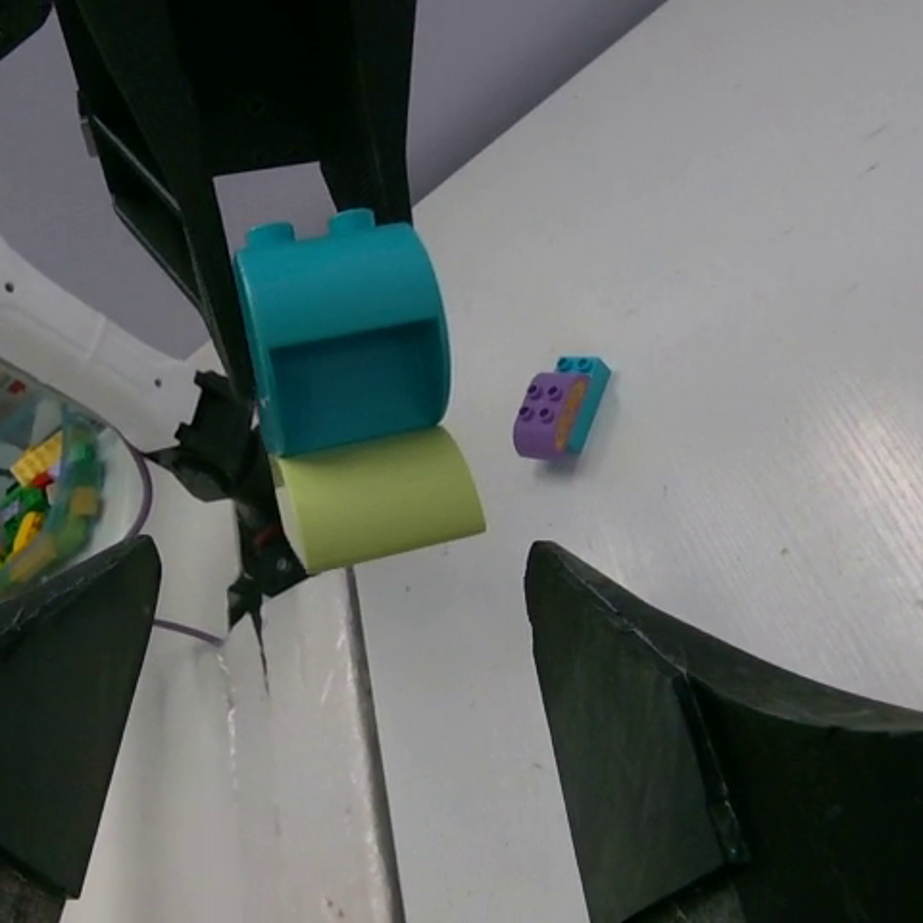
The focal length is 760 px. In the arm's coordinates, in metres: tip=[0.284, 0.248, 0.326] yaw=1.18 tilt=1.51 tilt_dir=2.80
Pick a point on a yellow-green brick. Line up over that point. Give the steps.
Yellow-green brick: pixel (381, 497)
Spot straight below the gripper: (776, 802)
Gap right in the picture ≈ 0.023 m (measured in the arm's xy plane; from this camera angle, the point appears left of the landing spot)
Gap up in the picture ≈ -0.003 m
Picture right, in the arm's axes = (cos(yaw), sin(yaw)) = (cos(1.18), sin(1.18)) = (0.381, 0.925)
Picture up, in the arm's axes = (-sin(yaw), cos(yaw)) = (-0.925, 0.381)
Move = gap right × picture right + gap up × picture up = 0.023 × (0.381, 0.925) + (-0.003) × (-0.925, 0.381) = (0.012, 0.020) m
Goal = tip + move = (0.284, 0.248) + (0.012, 0.020) = (0.296, 0.268) m
Length of the move = √(0.012² + 0.020²) = 0.023 m
Lined up to begin with (within 0.02 m)? 0.023 ≥ 0.02, so no
